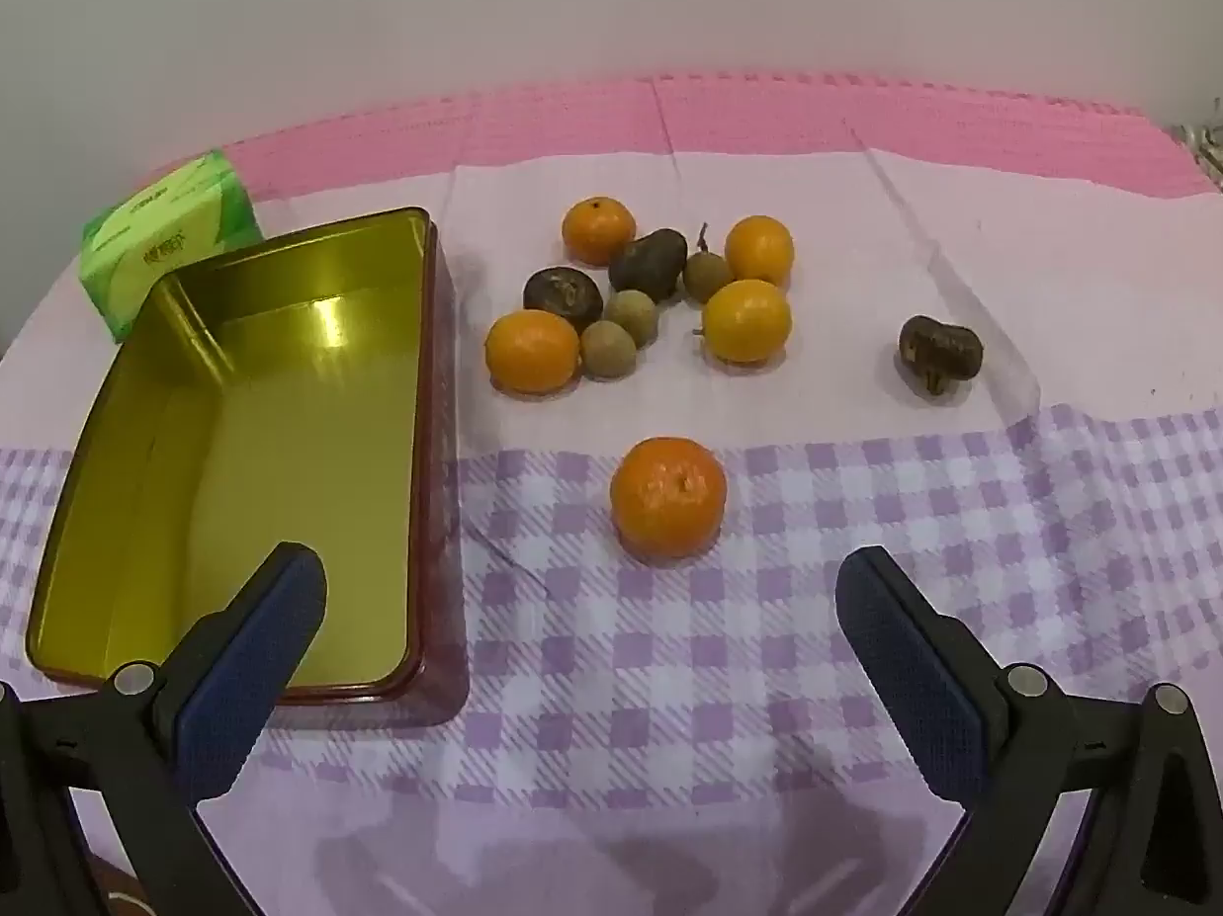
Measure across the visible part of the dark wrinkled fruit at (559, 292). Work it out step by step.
Physical size ≈ 3.8 cm
Opposite edges: (530, 279), (602, 312)
Apparent size = √((602 - 530)² + (312 - 279)²) = 79 px
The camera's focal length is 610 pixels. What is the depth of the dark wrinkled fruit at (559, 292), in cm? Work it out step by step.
Depth = focal length · physical size / apparent size = 610 · 3.8 / 79 = 29.3 cm
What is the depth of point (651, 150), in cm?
40.4
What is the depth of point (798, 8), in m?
0.439
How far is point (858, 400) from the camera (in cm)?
24.7
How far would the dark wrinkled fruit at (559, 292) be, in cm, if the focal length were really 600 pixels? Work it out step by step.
Depth = focal length · physical size / apparent size = 600 · 3.8 / 79 = 28.9 cm
